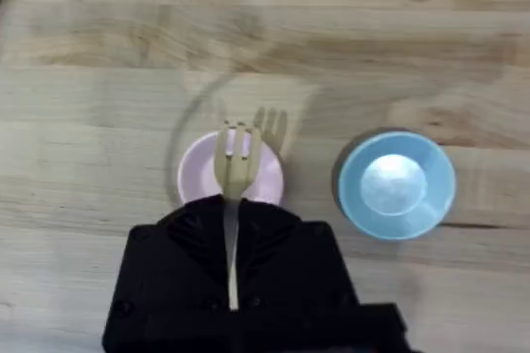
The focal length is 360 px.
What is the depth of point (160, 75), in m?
0.270
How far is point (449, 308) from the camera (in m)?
0.277
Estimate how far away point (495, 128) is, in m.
0.251
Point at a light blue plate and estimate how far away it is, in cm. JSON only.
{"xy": [397, 175], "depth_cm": 25.8}
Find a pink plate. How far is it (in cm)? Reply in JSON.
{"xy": [198, 185], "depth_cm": 27.5}
